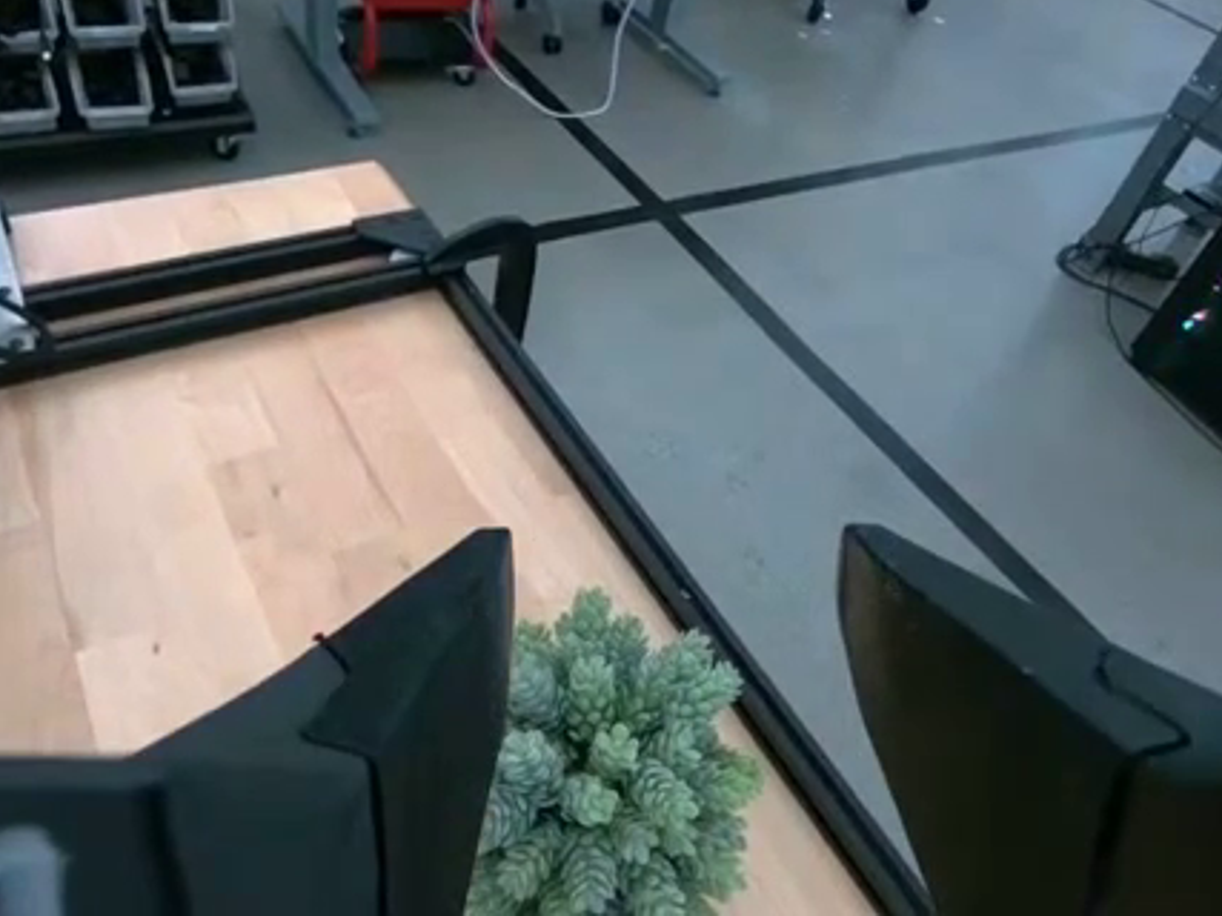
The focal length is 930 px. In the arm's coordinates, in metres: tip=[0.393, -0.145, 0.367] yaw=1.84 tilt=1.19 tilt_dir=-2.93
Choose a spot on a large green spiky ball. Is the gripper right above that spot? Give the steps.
Large green spiky ball: at (611, 762)
Spot straight below the gripper: below the image
Offset right in the image ≈ 0.033 m
Offset up in the image ≈ 0.096 m
Image right, in the arm's axes = (cos(yaw), sin(yaw)) = (cos(1.84), sin(1.84)) = (-0.266, 0.964)
Image up, in the arm's axes = (-sin(yaw), cos(yaw)) = (-0.964, -0.266)
Move = offset right × image right + offset up × image up = 0.033 × (-0.266, 0.964) + 0.096 × (-0.964, -0.266) = (-0.101, 0.006) m
Goal = tip + move = (0.393, -0.145) + (-0.101, 0.006) = (0.292, -0.139) m
Distance to move = √((-0.101)² + 0.006²) = 0.101 m
Lined up (within 0.02 m)? 0.101 ≥ 0.02, so no
